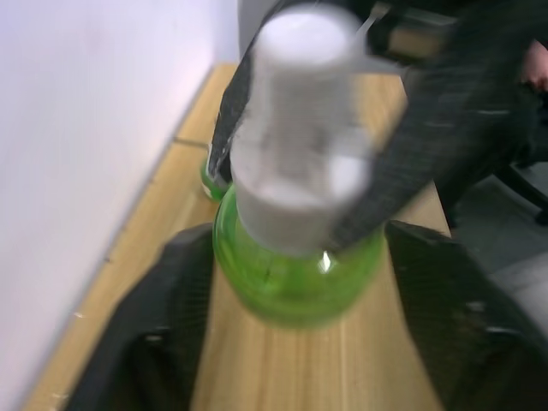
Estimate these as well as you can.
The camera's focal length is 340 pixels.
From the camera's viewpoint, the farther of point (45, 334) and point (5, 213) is point (45, 334).
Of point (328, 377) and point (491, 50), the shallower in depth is point (491, 50).
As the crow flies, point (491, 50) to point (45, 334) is 286 mm.
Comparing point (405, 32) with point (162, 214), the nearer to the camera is point (405, 32).
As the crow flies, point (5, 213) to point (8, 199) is 9 mm.
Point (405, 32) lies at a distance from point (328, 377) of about 193 mm.
